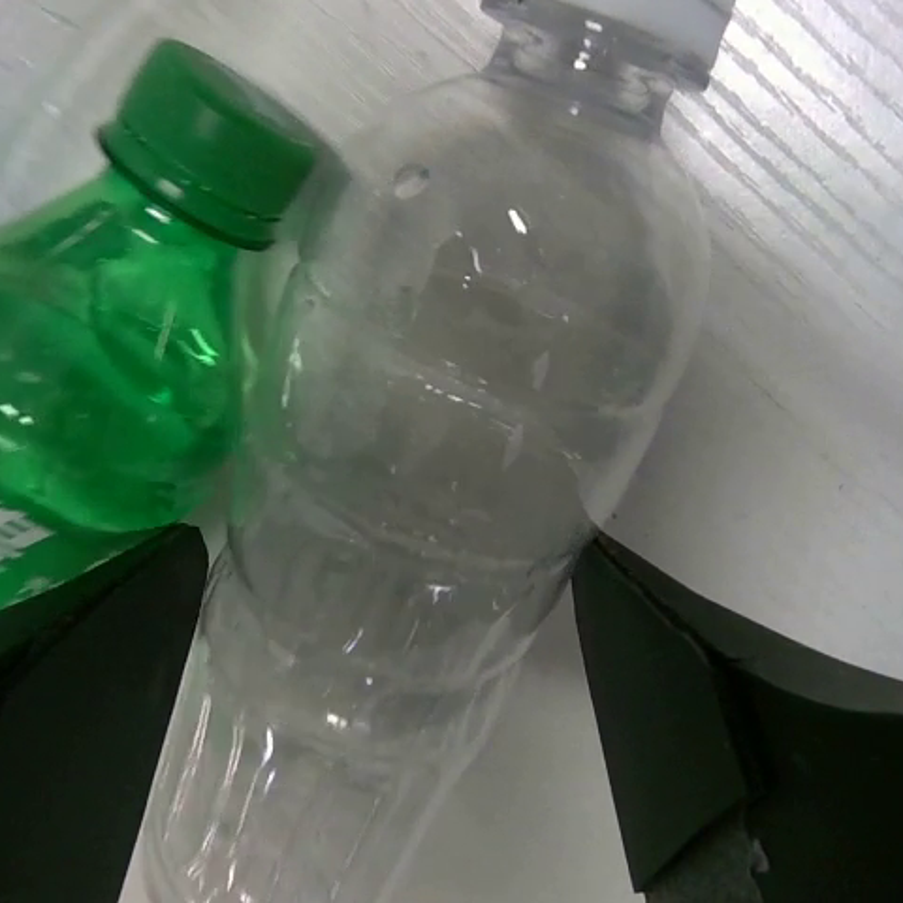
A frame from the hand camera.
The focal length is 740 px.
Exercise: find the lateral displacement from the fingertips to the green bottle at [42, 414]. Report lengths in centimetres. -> left 5.5cm
